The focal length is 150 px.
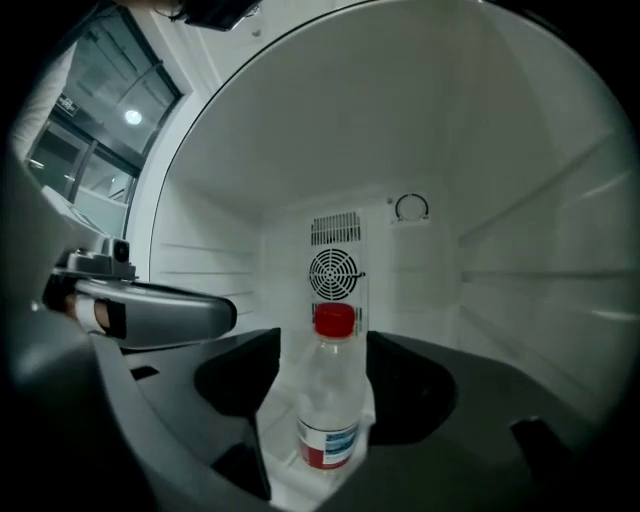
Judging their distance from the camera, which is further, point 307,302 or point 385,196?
point 307,302

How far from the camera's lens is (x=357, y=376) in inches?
8.11

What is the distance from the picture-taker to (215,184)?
0.191m

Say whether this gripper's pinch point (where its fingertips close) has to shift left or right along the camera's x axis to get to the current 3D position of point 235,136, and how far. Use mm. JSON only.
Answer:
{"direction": "left", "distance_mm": 83}

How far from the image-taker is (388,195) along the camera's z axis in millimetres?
205

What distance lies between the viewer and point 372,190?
0.698ft

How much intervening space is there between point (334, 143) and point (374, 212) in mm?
115

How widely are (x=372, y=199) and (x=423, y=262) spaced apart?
0.388 feet

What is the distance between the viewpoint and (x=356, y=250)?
0.222m

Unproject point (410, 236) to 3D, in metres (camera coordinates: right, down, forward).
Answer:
(0.120, -0.029, 0.188)

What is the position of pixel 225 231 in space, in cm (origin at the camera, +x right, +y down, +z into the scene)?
(-18.0, -4.8, 24.8)

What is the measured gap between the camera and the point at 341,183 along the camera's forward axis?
0.208 metres

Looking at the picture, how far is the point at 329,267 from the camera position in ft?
0.755

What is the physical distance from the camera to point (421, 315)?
0.172 meters

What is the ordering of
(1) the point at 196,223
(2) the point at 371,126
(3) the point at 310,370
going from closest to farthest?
(2) the point at 371,126 < (1) the point at 196,223 < (3) the point at 310,370

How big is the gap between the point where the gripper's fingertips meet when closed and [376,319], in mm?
133

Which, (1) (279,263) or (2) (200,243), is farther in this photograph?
(1) (279,263)

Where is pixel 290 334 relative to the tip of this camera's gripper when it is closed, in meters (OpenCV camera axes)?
(-0.056, 0.098, 0.167)

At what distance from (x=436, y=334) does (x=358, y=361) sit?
124mm

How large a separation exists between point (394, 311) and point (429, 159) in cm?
20.0

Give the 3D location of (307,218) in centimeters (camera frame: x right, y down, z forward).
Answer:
(-2.8, -7.2, 27.1)

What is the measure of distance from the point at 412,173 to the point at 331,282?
7.65 inches

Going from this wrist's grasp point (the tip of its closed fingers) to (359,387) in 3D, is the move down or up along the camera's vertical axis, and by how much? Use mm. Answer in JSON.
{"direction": "down", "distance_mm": 165}

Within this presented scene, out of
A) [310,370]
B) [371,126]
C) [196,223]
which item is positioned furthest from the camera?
[310,370]

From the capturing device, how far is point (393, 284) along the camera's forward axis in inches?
7.67

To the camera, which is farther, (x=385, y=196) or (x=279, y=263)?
(x=279, y=263)

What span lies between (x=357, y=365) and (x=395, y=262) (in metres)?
0.173
